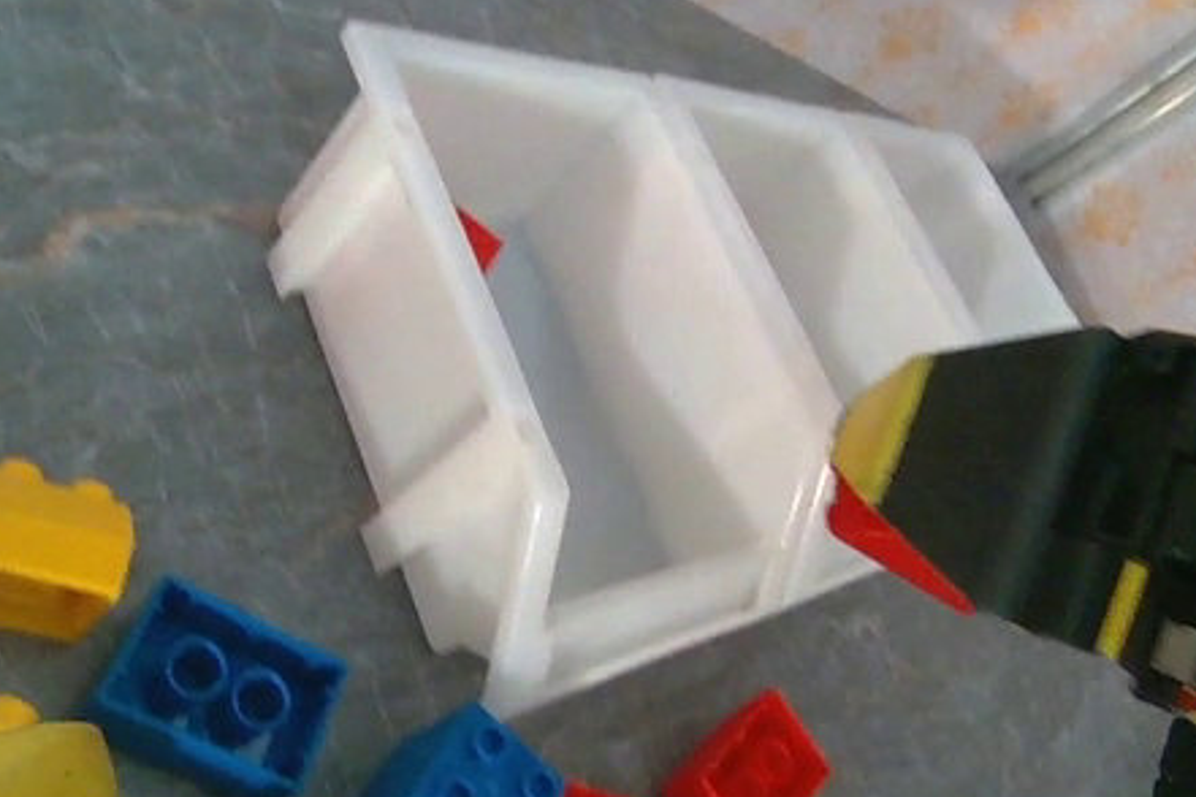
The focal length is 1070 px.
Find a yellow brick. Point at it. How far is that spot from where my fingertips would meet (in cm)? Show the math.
Where the fingertips would meet: pixel (629, 774), depth ≈ 9.4 cm
Yellow brick: pixel (36, 548), depth ≈ 21.5 cm
Forward = object depth - fingertip depth = 21.5 - 9.4 = 12.1 cm
Right of the fingertips ≈ -11.9 cm
Down from the fingertips ≈ 0.0 cm
Straight-line distance = √(forward² + right² + down²) = √(12.1² + (-11.9)² + 0.0²) = 17.0 cm
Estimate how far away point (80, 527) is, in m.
0.223
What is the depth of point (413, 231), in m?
0.274
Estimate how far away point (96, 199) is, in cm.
30.0
